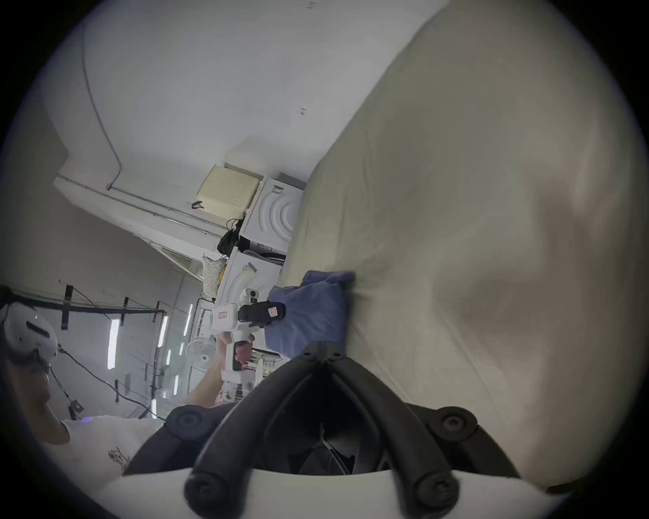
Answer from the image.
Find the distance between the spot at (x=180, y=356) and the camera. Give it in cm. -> 339.2 cm, roughly.
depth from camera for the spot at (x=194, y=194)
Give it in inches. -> Its depth is about 74.4 in.
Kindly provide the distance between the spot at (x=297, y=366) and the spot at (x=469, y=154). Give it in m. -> approx 0.251 m
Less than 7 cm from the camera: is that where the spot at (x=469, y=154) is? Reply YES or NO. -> NO.
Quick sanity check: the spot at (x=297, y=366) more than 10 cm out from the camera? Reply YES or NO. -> NO.
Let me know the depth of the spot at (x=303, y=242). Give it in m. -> 0.804 m or so.
